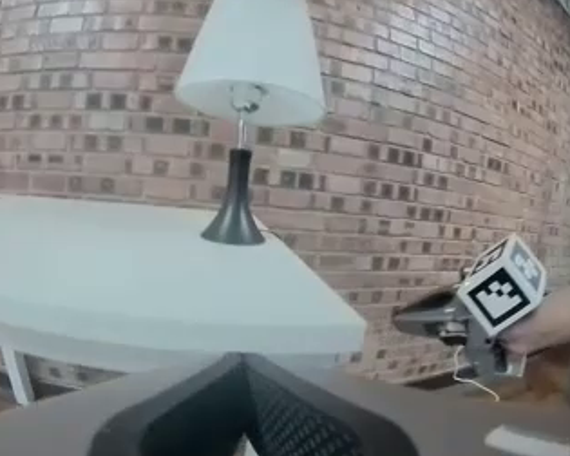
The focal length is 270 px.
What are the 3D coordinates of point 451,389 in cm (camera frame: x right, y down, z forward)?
(83.8, 78.8, 116.7)

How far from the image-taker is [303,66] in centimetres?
30.6

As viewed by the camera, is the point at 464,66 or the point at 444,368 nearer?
the point at 464,66

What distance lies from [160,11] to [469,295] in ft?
3.155

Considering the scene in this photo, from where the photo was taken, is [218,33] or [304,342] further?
[218,33]

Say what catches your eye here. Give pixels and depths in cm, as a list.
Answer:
- white-shaded lamp [250, 57]: 27.7 cm

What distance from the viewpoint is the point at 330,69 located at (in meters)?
0.786

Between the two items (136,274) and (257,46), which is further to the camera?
(257,46)

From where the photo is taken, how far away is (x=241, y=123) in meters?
0.385

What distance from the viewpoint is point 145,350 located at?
18.1cm

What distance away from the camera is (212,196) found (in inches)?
29.68

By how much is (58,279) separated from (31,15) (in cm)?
97.7

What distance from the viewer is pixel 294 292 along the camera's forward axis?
0.229 m

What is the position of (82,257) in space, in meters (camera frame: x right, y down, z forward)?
(-0.202, 0.032, 0.228)

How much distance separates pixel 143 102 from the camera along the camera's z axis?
0.654 meters

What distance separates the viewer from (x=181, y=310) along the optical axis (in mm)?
168

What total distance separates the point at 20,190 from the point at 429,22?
1546 mm

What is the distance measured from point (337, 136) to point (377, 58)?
0.321 meters
